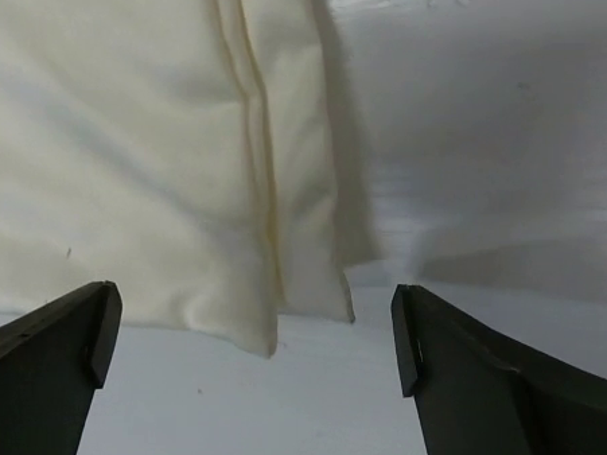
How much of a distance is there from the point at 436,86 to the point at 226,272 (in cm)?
8.5

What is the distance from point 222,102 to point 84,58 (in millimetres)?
49

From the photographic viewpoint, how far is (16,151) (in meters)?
0.18

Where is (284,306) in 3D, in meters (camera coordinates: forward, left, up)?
(0.167, 0.006, -0.025)

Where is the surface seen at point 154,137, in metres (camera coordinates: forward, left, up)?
(0.160, 0.046, 0.028)

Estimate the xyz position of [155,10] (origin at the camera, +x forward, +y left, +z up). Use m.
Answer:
(0.142, 0.041, 0.059)

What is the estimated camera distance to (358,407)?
192 mm

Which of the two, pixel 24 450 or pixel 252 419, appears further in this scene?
pixel 252 419

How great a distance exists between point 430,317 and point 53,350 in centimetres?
8.5

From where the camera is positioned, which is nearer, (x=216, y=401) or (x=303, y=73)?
(x=303, y=73)

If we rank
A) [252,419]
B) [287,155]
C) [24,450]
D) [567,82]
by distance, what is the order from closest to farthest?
[24,450] < [567,82] < [287,155] < [252,419]

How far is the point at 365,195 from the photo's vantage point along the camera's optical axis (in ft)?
0.50

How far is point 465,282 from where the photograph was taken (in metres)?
0.15

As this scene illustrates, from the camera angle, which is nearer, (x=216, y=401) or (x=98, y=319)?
(x=98, y=319)

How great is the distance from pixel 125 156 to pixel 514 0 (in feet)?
0.39

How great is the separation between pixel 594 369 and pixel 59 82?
0.598 feet

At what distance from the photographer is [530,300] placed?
0.15 meters

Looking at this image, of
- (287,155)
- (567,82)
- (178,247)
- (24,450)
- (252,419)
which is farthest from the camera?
(252,419)

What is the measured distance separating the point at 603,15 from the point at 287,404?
0.529 feet

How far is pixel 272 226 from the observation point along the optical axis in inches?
6.16

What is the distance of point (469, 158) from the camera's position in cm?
13.6

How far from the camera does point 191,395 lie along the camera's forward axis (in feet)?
0.74

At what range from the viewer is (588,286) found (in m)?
0.14
